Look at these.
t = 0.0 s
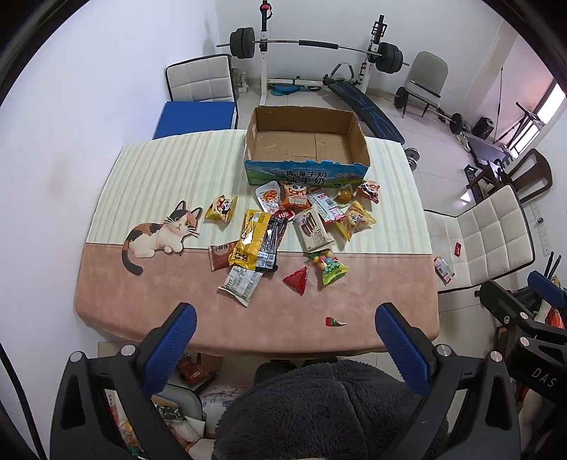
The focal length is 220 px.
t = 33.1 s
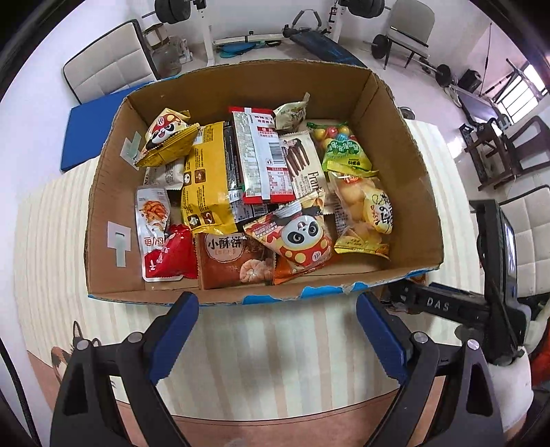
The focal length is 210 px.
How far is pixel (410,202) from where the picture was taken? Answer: ~18.0 cm
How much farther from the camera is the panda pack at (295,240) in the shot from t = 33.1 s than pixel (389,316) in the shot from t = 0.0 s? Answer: 8.6 cm
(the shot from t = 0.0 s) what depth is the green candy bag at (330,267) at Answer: ~50.1 cm
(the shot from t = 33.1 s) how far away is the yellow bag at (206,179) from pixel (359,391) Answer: ~33.5 cm
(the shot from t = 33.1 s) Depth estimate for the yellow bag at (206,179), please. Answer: ~21.7 cm
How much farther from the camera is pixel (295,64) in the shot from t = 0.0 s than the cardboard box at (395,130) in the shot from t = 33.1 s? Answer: 143.2 cm
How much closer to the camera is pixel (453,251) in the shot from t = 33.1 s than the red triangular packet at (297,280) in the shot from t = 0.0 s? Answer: 25.7 cm
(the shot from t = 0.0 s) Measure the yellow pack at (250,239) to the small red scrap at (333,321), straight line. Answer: ~28.4 cm
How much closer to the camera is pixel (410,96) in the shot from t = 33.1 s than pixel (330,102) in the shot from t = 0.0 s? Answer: 63.0 cm
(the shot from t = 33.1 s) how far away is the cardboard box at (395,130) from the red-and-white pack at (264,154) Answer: ~14.7 cm
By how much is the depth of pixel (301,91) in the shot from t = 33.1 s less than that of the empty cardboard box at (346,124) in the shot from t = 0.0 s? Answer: 39.7 cm
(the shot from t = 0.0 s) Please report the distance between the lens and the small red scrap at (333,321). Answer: ~48.1 cm
